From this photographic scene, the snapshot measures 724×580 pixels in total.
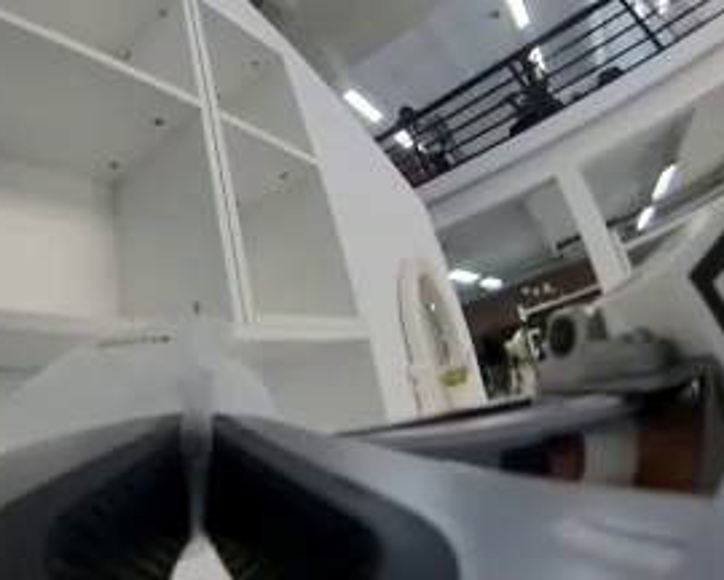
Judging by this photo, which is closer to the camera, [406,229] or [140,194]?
[140,194]

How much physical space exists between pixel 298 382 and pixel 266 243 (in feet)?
0.895

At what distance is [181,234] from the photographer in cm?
48.6

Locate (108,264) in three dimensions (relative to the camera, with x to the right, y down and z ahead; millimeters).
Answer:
(-384, -29, 541)

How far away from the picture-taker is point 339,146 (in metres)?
1.642

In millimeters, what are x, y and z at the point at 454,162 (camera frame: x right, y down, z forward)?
(1086, -1379, 4668)

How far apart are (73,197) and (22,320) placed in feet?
1.288

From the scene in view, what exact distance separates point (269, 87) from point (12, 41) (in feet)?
2.016

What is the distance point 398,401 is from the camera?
1.347m

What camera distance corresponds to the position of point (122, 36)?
1.934ft

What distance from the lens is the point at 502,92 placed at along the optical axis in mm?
4511

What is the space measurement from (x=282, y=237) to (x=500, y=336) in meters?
6.933

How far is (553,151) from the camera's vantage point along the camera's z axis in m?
4.000

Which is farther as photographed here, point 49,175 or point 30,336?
point 49,175

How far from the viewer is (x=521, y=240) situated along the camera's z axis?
622.5 cm

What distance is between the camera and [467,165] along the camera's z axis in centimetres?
427.0

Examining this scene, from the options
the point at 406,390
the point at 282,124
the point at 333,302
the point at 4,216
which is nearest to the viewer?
the point at 4,216

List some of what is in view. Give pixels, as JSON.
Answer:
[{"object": "pack", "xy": [127, 371]}]
